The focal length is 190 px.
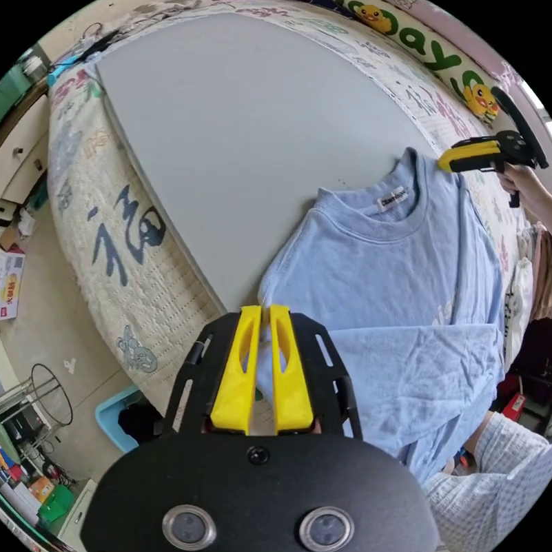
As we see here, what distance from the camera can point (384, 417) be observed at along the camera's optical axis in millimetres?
190

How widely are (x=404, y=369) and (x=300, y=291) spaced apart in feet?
0.577

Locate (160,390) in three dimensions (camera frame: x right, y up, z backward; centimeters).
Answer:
(-14.2, -13.6, -18.1)

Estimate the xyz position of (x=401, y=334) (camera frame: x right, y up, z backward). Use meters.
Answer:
(0.152, -0.065, -0.196)

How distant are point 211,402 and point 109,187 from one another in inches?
10.83

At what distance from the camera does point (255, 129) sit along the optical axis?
0.631 feet

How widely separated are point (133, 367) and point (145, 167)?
0.242 metres

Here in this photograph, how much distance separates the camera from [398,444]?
183mm

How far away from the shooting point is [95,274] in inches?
6.87

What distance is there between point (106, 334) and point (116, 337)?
23 mm

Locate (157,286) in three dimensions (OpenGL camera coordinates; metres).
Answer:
(-0.128, -0.008, -0.185)

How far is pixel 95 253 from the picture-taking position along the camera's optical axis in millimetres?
174

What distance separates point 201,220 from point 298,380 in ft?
0.538

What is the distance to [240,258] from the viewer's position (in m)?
0.177

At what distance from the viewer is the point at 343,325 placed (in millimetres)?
189

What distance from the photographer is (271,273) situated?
0.559 feet

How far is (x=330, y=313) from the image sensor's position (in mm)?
187

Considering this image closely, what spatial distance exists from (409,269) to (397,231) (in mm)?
48
